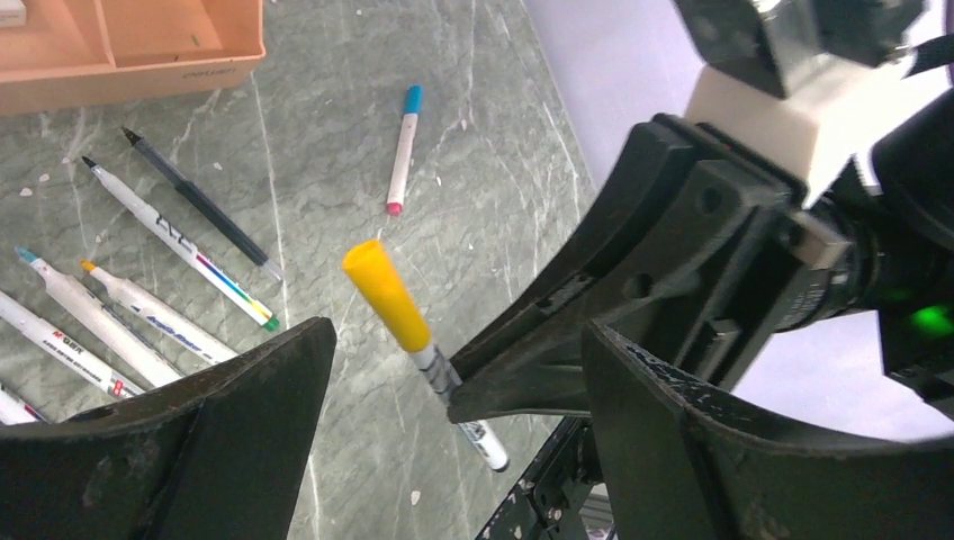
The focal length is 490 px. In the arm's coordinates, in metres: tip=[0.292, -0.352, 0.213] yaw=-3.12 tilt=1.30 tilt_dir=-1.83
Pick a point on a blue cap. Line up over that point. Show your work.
Blue cap: at (413, 99)
Going straight down, the gripper lands at: (435, 333)
Error right in the picture ≈ 0.113 m, after correcting for the viewing angle (in raw pixels, the point is left of the landing spot)
Error up in the picture ≈ 0.239 m
Picture right, in the arm's axes = (cos(yaw), sin(yaw)) = (cos(-3.12), sin(-3.12)) = (-1.000, -0.022)
Picture up, in the arm's axes = (-sin(yaw), cos(yaw)) = (0.022, -1.000)
Move = error right × picture right + error up × picture up = 0.113 × (-1.000, -0.022) + 0.239 × (0.022, -1.000) = (-0.108, -0.241) m
New position = tip + move = (0.292, -0.352) + (-0.108, -0.241) = (0.184, -0.593) m
Length of the move = √((-0.108)² + (-0.241)²) = 0.264 m
Lined up already (within 0.02 m)? 0.264 ≥ 0.02, so no
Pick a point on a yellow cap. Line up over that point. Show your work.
Yellow cap: at (385, 295)
Going straight down, the gripper lands at: (435, 333)
Error right in the picture ≈ -0.026 m
Error up in the picture ≈ 0.007 m
Picture right, in the arm's axes = (cos(yaw), sin(yaw)) = (cos(-3.12), sin(-3.12)) = (-1.000, -0.022)
Picture up, in the arm's axes = (-sin(yaw), cos(yaw)) = (0.022, -1.000)
Move = error right × picture right + error up × picture up = -0.026 × (-1.000, -0.022) + 0.007 × (0.022, -1.000) = (0.026, -0.006) m
New position = tip + move = (0.292, -0.352) + (0.026, -0.006) = (0.318, -0.358) m
Length of the move = √(0.026² + (-0.006)²) = 0.027 m
Lined up already (within 0.02 m)? 0.027 ≥ 0.02, so no
